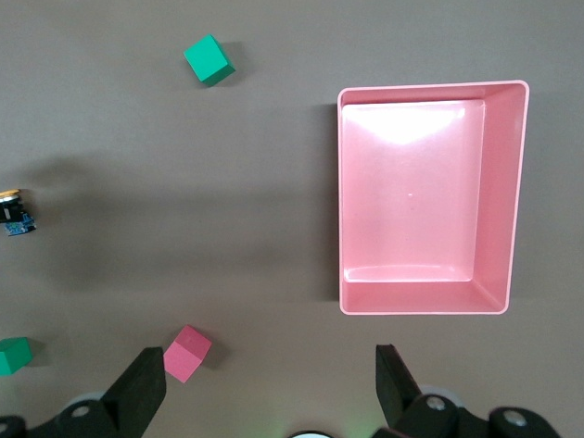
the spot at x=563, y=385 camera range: 63.5 centimetres
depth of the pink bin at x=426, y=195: 58.2 centimetres
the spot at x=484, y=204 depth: 56.1 centimetres
